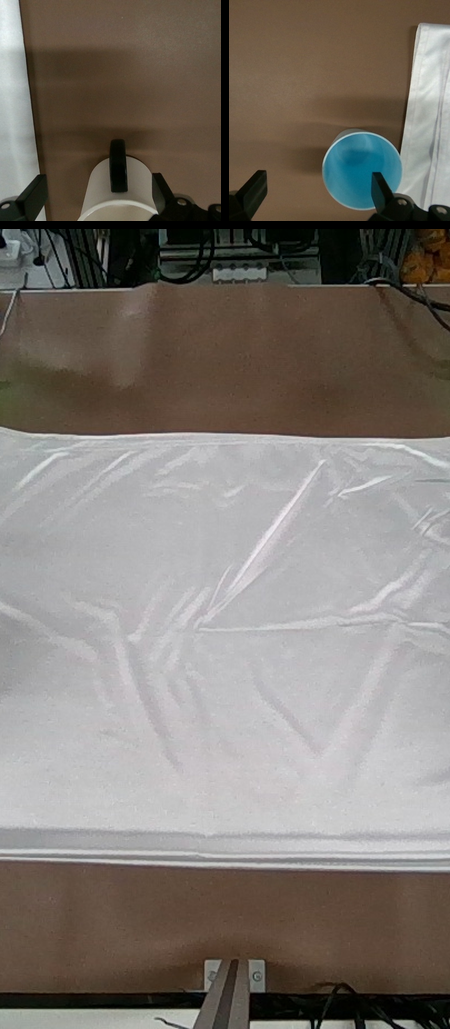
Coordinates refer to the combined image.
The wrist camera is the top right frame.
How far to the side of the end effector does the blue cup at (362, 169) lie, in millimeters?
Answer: right 52mm
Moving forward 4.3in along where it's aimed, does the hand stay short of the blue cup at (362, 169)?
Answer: no
